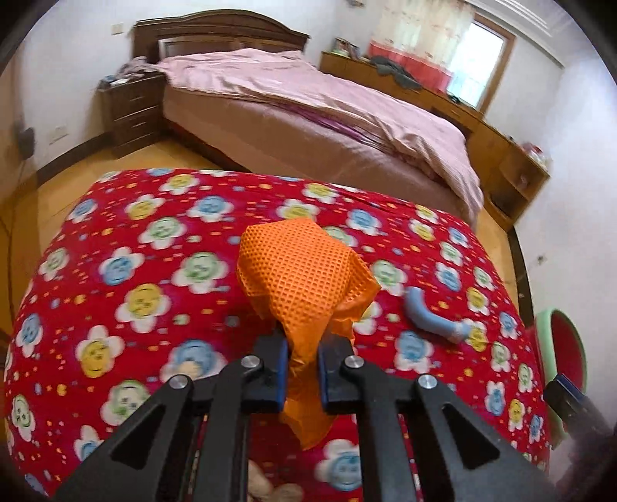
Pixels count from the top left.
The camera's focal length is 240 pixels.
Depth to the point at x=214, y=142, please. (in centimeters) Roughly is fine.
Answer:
108 centimetres.
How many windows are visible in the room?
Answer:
One window is visible in the room.
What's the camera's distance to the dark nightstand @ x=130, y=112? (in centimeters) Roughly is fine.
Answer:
Close to 99 centimetres.
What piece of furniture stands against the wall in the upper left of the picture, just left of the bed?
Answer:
It is a dark wooden nightstand with drawers.
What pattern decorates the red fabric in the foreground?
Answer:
The red fabric is decorated with a pattern of flowers in white, blue, yellow and green.
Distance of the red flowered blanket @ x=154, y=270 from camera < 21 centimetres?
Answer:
yes
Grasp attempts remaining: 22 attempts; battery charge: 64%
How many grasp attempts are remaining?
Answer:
There are 22 grasp attempts remaining.
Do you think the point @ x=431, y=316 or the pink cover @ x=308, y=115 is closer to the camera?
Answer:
The point @ x=431, y=316 is in front.
